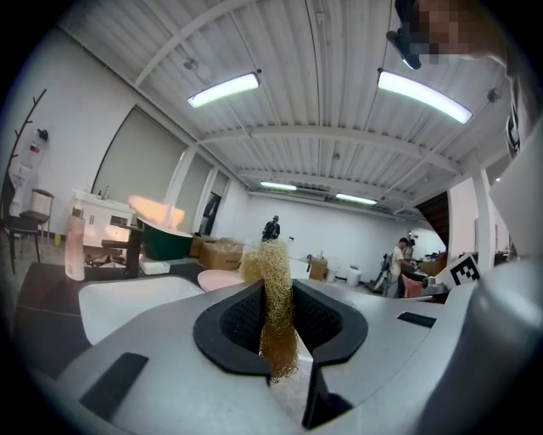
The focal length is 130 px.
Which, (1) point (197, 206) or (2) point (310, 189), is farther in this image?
(2) point (310, 189)

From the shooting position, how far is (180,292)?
379 mm

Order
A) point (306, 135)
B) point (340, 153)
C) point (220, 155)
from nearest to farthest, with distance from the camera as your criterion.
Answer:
point (306, 135)
point (340, 153)
point (220, 155)

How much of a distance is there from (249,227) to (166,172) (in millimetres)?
3654

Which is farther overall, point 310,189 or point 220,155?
point 310,189

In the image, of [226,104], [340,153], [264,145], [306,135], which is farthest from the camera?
[264,145]

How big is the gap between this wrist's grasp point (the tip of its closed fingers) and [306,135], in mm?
2360

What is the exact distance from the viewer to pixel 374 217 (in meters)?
4.20

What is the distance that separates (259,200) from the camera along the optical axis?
555.1 cm

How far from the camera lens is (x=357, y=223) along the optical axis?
4.34 m

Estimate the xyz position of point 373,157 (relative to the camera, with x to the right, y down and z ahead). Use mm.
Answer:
(2007, -1225, 2143)

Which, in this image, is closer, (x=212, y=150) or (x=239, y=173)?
(x=212, y=150)

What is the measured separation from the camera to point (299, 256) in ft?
15.26

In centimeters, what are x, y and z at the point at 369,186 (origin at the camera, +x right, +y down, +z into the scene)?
(257.6, -84.2, 306.4)

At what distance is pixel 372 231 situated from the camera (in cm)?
413.0

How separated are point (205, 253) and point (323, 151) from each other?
11.096 feet

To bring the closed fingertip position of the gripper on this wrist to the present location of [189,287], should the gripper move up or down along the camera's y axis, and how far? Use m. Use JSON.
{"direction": "down", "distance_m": 0.241}

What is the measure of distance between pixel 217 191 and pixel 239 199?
1.06m

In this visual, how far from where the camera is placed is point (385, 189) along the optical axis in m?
2.92

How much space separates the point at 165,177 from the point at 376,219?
6660 mm

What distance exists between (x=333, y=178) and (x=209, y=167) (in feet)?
12.16

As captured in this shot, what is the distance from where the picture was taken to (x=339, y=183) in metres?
3.32

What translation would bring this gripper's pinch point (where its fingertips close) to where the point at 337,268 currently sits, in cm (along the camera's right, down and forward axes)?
(211.7, 174.1, 397.5)

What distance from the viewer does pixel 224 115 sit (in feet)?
6.62

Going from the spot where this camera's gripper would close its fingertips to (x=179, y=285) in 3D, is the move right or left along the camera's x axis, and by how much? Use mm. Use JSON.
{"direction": "left", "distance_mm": 407}

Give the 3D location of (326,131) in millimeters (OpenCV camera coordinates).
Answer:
(814, -1404, 1803)

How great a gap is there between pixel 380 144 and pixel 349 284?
13.490ft
